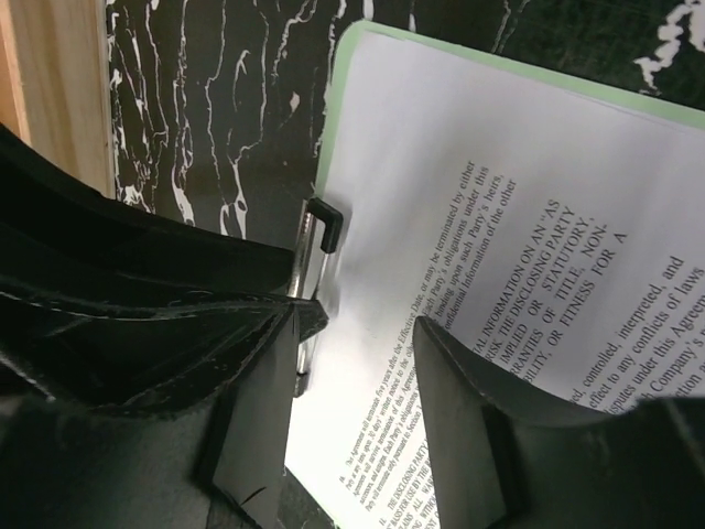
point <673, 166> distance to camera: 9.3 centimeters
point <184, 66> depth beyond point <256, 493>: 13.2 centimeters
point <325, 155> camera range: 16.5 centimeters
farther object (point <413, 103> | point <622, 84>): point <413, 103>
point <570, 103> depth (from camera): 10.3 centimeters
